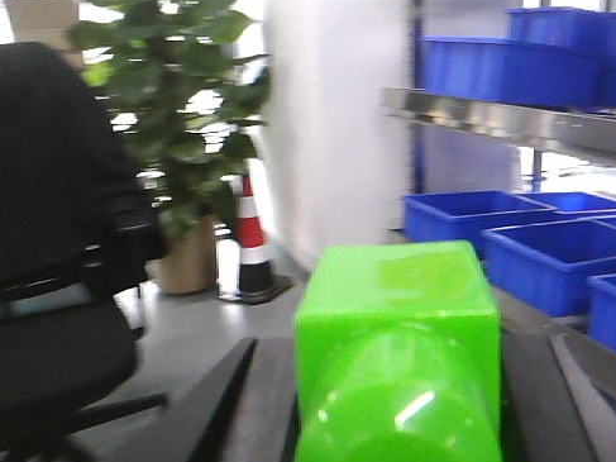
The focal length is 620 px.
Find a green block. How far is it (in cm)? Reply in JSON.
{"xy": [397, 429], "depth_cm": 7.5}
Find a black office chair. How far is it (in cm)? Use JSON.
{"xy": [57, 253], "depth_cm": 167.2}
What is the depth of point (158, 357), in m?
2.594
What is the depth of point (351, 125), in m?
2.519
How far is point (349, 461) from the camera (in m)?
0.075
